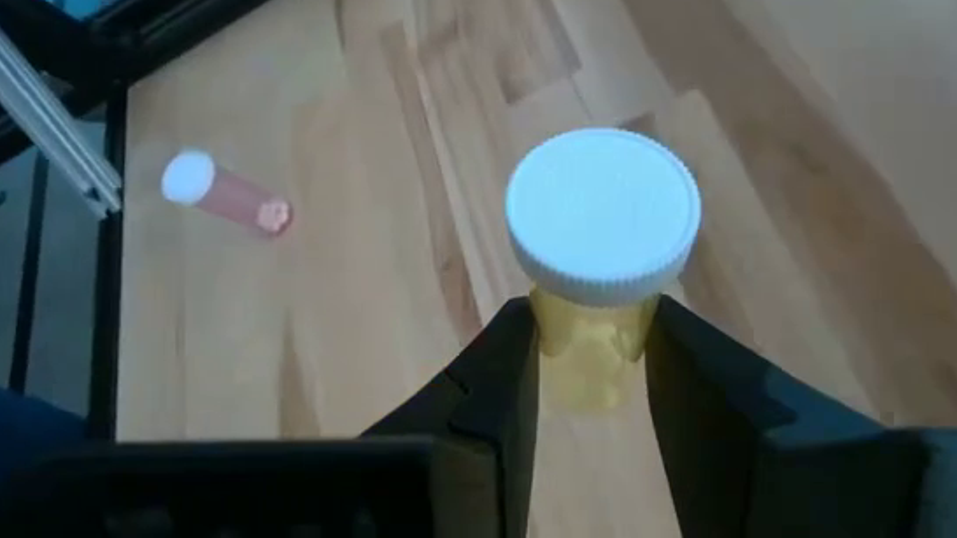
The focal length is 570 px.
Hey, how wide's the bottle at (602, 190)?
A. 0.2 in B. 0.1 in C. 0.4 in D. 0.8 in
D
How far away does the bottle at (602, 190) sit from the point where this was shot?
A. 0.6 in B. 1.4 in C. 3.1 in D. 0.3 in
C
